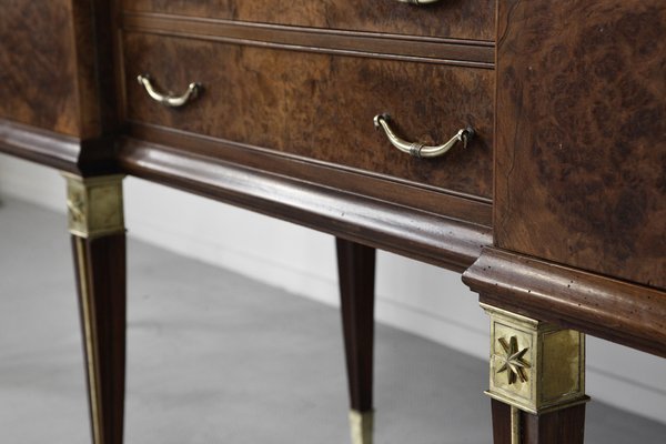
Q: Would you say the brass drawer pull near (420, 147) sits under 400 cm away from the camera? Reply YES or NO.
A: YES.
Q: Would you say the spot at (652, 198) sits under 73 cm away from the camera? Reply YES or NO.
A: NO.
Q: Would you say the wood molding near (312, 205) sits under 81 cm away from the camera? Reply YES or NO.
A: NO.
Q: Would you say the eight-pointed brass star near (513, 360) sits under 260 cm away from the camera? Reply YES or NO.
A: YES.
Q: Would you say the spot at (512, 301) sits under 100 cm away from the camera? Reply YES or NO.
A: NO.
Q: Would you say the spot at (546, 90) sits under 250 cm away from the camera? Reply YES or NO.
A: YES.
